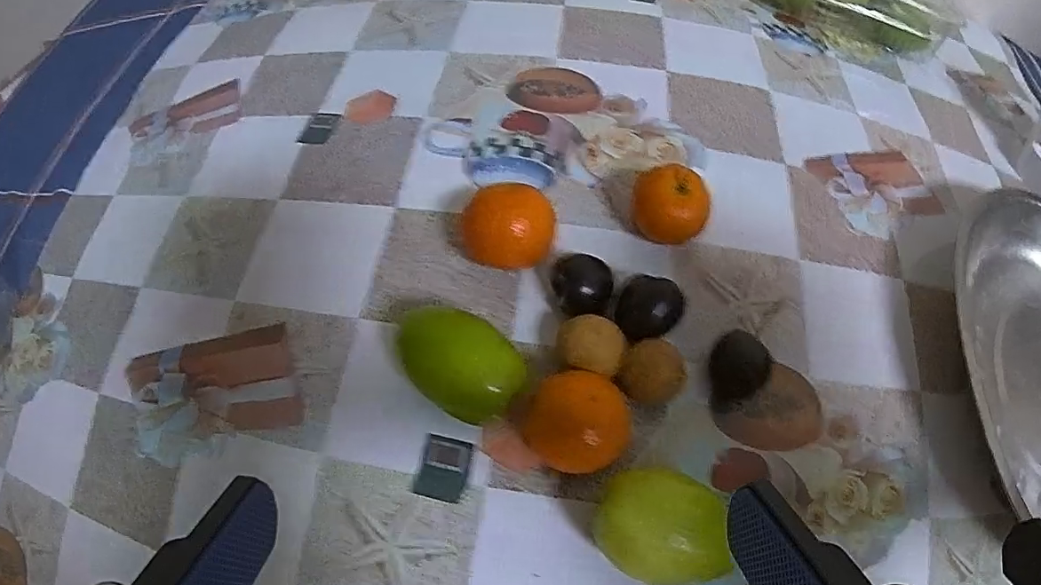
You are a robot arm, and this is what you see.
Camera-to-pale green oval fruit @ (460,363) range (mm)? A rough figure will do. 190 mm
The pale green oval fruit @ (460,363) length (mm)? A rough figure will do. 51 mm
will need to grip the pale green oval fruit @ (460,363), how wide is it
Measure in mm. A rough figure will do. 35 mm
For my lab report, what is the width of the orange @ (578,415) (mm)? A rough figure will do. 37 mm
Along the viewing direction, how far away is the orange @ (578,415) (mm)? A rough figure will do. 180 mm
